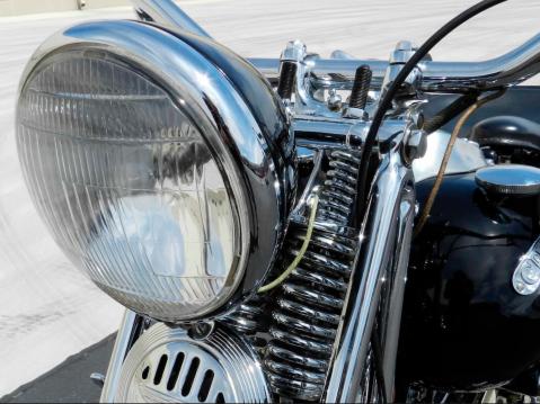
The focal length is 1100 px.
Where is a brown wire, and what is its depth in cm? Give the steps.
Pixel: (446, 160)
Edge pixels: (413, 236), (497, 91)
Size in pixels = sqrt((497 - 413)**2 + (236 - 91)**2) = 168 px
Actual size ~ 13.7 cm
Depth = focal length * actual size / size in pixels = 1100 * 13.7 / 168 = 89.7 cm
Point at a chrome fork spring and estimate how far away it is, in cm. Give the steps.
Pixel: (339, 188)
Edge pixels: (333, 222), (347, 151)
Size in pixels = sqrt((347 - 333)**2 + (222 - 151)**2) = 72 px
Actual size ~ 5.8 cm
Depth = focal length * actual size / size in pixels = 1100 * 5.8 / 72 = 88.6 cm
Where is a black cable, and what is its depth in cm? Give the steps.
Pixel: (450, 113)
Edge pixels: (424, 129), (477, 92)
Size in pixels = sqrt((477 - 424)**2 + (129 - 92)**2) = 65 px
Actual size ~ 5.2 cm
Depth = focal length * actual size / size in pixels = 1100 * 5.2 / 65 = 88.0 cm
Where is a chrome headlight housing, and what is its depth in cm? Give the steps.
Pixel: (156, 165)
Edge pixels: (65, 30), (246, 294)
Size in pixels = sqrt((246 - 65)**2 + (294 - 30)**2) = 320 px
Actual size ~ 20.5 cm
Depth = focal length * actual size / size in pixels = 1100 * 20.5 / 320 = 70.5 cm
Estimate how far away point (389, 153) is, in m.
0.787
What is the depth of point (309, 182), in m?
0.859
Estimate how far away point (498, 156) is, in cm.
113.9
